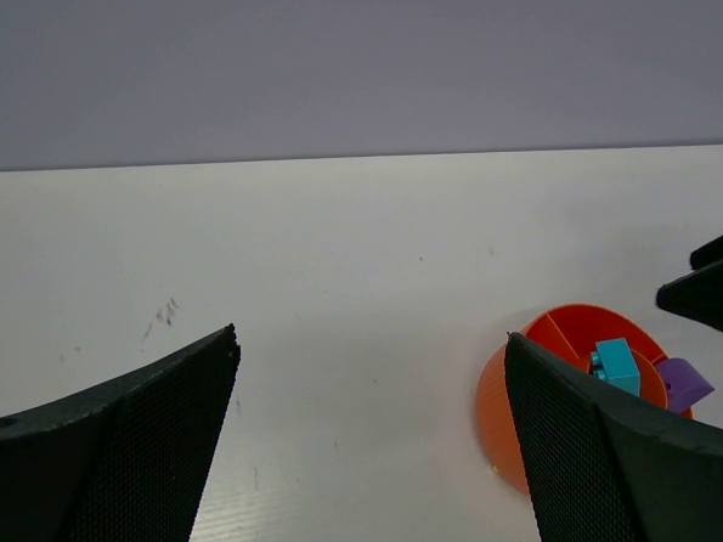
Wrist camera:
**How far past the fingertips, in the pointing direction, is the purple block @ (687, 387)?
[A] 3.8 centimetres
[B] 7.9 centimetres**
[B] 7.9 centimetres

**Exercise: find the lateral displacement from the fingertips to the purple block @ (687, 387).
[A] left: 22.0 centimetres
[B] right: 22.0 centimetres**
[B] right: 22.0 centimetres

